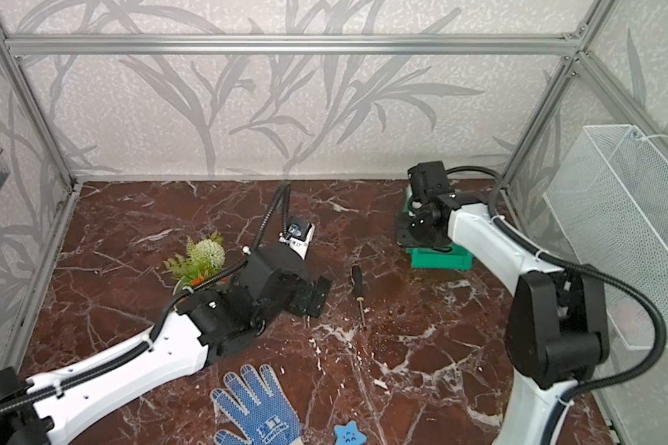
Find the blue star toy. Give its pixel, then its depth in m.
(350, 438), 0.811 m
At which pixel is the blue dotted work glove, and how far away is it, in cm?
(274, 442), 81.7 cm
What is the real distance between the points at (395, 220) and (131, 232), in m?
0.63
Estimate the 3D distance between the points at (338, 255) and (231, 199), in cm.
31.4
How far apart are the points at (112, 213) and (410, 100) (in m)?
0.78
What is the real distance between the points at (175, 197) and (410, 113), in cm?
63.1
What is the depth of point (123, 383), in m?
0.47
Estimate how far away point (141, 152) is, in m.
1.21
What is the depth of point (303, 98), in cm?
109.9
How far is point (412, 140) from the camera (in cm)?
119.9
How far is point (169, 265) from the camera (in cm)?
92.2
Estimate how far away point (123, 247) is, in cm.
109.8
